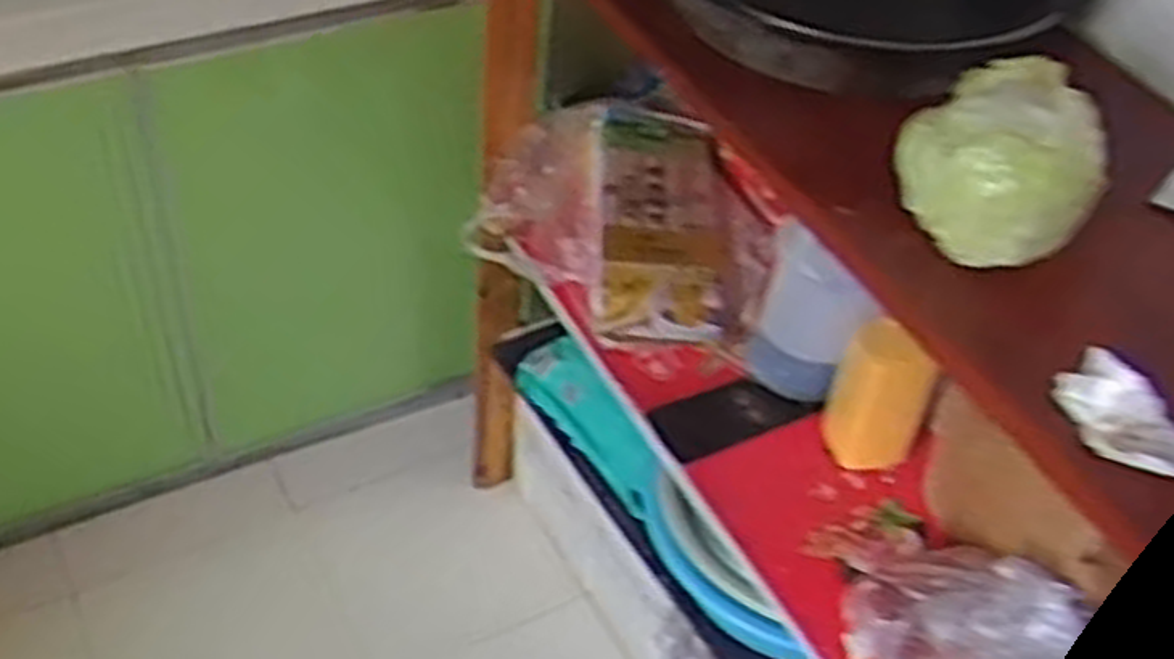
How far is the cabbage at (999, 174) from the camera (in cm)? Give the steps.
Edges: (892, 161), (1107, 161)
Real span ≈ 13.7 cm
Span in the image = 1107 - 892 = 215 px
Focal length ≈ 1250 px
Depth = focal length · real span / span in the image = 1250 · 13.7 / 215 = 79.7 cm
